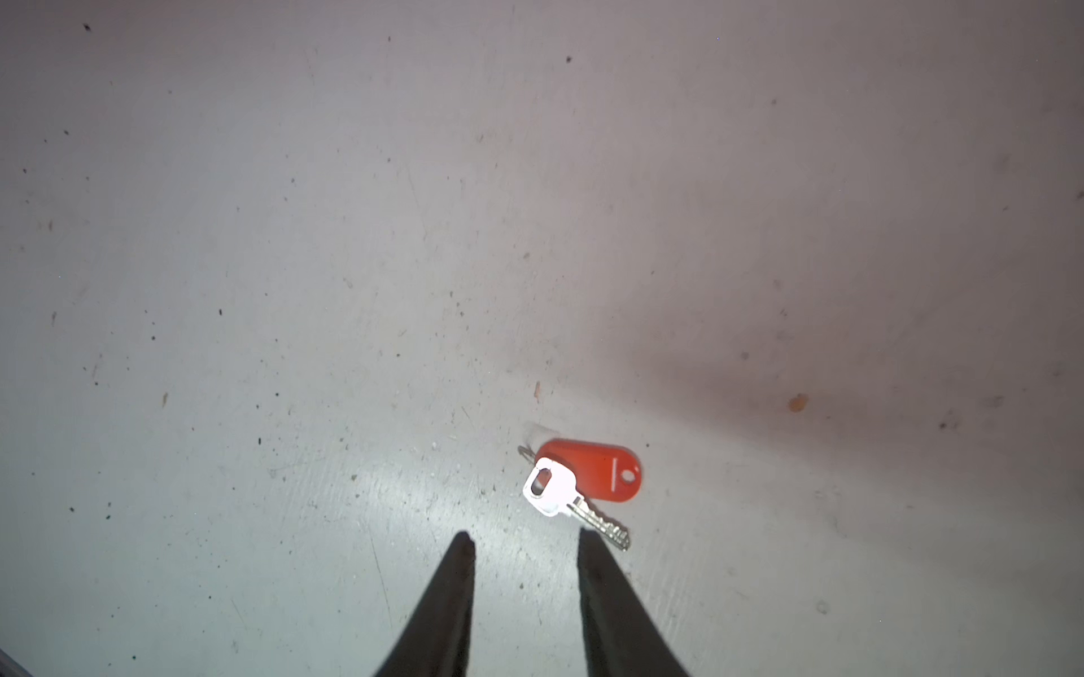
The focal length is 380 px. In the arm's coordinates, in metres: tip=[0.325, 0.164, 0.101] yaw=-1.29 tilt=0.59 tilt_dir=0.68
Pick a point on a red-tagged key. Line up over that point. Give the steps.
Red-tagged key: at (607, 471)
Where the gripper would land: (563, 464)
Offset right in the image ≈ 0.020 m
Offset up in the image ≈ -0.002 m
Image right, in the arm's axes = (cos(yaw), sin(yaw)) = (cos(-1.29), sin(-1.29)) = (0.277, -0.961)
Image up, in the arm's axes = (-sin(yaw), cos(yaw)) = (0.961, 0.277)
Move = offset right × image right + offset up × image up = 0.020 × (0.277, -0.961) + (-0.002) × (0.961, 0.277) = (0.004, -0.020) m
New position = tip + move = (0.325, 0.164) + (0.004, -0.020) = (0.329, 0.144) m
Length of the move = √(0.004² + (-0.020)²) = 0.02040 m
Already lined up (within 0.02 m)? 0.02040 ≥ 0.02, so no
